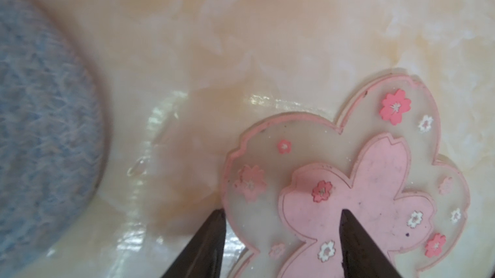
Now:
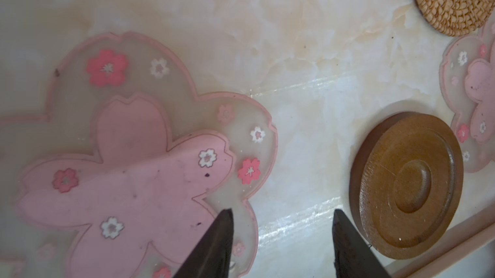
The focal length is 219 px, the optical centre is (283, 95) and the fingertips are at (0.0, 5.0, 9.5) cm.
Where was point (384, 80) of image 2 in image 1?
out of view
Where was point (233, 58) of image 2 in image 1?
[466, 136]
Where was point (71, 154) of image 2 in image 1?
[337, 170]
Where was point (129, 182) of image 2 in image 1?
[358, 215]
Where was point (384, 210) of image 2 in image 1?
out of view
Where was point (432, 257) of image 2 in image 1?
out of view
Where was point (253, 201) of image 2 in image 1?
[421, 275]
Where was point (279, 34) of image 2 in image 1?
out of view
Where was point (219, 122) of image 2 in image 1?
[438, 191]
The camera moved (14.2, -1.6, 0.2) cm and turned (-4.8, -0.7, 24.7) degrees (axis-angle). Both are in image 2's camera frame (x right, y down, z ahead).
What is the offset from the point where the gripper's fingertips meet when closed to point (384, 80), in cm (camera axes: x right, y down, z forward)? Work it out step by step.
In image 1: out of view, so can't triangulate
Depth ≈ 16.7 cm
Right of the camera = (x − centre x) × depth / focal length = (384 − 283) × 16.7 / 219 = 7.7 cm
Down from the camera = (y − centre y) × depth / focal length = (80 − 95) × 16.7 / 219 = -1.1 cm
From the fingertips = (right, down, depth) − fingertips = (7.7, -1.1, 16.7) − (0.0, 5.0, 9.5) = (7.7, -6.1, 7.2) cm
Is that point where the fingertips would close? no
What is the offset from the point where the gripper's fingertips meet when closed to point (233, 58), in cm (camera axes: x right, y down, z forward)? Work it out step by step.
In image 1: (466, 136)
Lens distortion: small
Corrected for the turn = (466, 136) rotated by (4.8, 0.7, -24.7) degrees = (468, 37)
Shift in x = 468 − 233 = 235 px
Pixels from centre = 468 − 283 = 185 px
Depth = (focal length × move right − pixels from centre × move ahead) / shift = (219 × 14.2 − 185 × 0.2) / 235 = (3109.8 − 37) / 235 = 3072.8 / 235 = 13.1 cm
Right of the camera = (x − centre x) × depth / focal length = (233 − 283) × 13.1 / 219 = -3.0 cm
Down from the camera = (y − centre y) × depth / focal length = (58 − 95) × 13.1 / 219 = -2.2 cm
From the fingertips = (right, down, depth) − fingertips = (-3.0, -2.2, 13.1) − (0.0, 5.0, 9.5) = (-3.0, -7.2, 3.6) cm
Is that point where the fingertips would close? no
